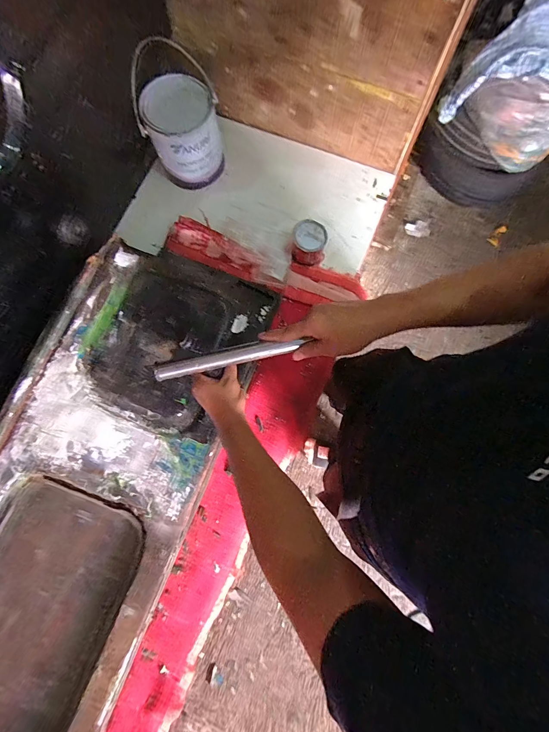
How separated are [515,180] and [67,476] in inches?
73.14

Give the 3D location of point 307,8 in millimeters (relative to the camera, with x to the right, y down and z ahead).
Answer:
(56, -605, 553)

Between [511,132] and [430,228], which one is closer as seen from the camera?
[511,132]

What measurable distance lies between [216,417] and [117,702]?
0.528 meters

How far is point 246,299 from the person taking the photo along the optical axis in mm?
642

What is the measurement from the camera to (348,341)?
0.402 meters

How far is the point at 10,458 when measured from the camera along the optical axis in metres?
0.572

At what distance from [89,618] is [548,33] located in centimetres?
183.3

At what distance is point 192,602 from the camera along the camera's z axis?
1.959 feet

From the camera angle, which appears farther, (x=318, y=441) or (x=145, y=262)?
(x=318, y=441)

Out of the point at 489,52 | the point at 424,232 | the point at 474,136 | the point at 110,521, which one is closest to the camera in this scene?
the point at 110,521

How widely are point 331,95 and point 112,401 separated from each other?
75.1cm

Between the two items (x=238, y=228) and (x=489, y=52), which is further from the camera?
(x=489, y=52)

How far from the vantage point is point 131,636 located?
52.8cm

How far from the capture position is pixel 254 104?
2.477 ft

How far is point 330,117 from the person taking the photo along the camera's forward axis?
28.10 inches

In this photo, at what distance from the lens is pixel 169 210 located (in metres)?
0.780

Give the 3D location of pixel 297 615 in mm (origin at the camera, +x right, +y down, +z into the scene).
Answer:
(21, 235, 307)

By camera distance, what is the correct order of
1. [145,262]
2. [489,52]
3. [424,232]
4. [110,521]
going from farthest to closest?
[424,232] → [489,52] → [145,262] → [110,521]

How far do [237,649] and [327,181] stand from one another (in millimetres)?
1514

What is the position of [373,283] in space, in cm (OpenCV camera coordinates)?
(43.3, -36.3, 143.0)

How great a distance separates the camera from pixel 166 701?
564 millimetres

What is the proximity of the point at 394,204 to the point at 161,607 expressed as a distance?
1.618 m
